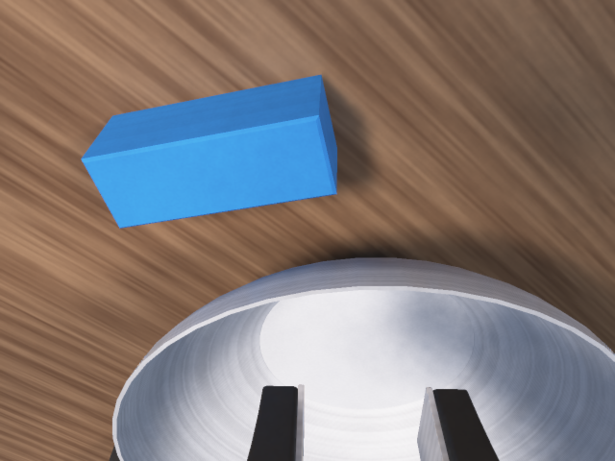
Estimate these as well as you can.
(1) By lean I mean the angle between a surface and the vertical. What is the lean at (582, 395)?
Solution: 37°
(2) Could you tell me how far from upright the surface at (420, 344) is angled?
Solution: 90°
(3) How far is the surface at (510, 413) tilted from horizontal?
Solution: 45°
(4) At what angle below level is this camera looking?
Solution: 51°
